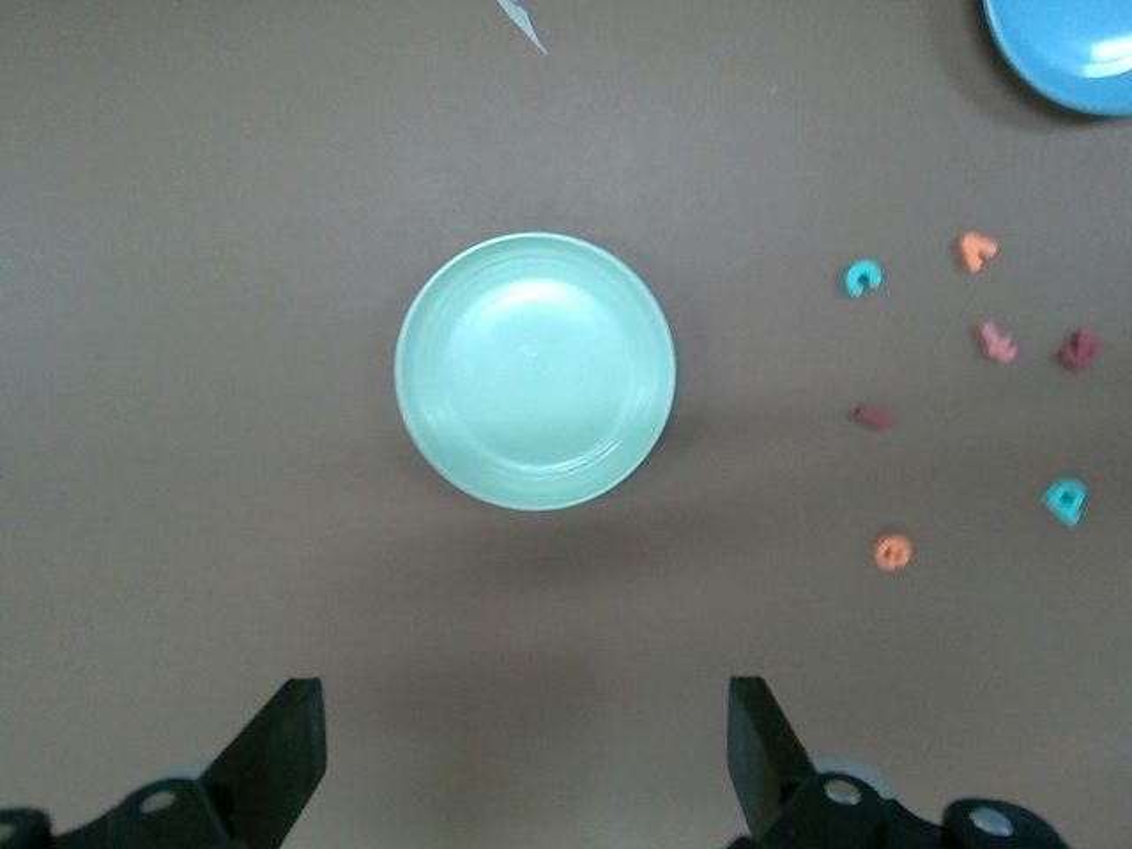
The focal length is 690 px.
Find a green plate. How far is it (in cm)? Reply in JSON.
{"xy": [536, 354], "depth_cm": 50.4}
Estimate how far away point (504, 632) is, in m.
0.547
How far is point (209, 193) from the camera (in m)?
0.487
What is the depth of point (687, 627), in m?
0.547
